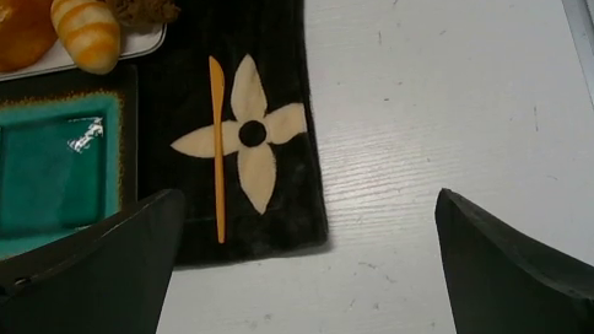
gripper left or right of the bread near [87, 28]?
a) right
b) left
a) right

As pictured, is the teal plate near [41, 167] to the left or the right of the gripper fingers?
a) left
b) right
a) left

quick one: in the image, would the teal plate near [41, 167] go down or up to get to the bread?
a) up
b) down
a) up

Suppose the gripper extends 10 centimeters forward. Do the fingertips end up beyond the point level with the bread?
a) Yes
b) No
b) No

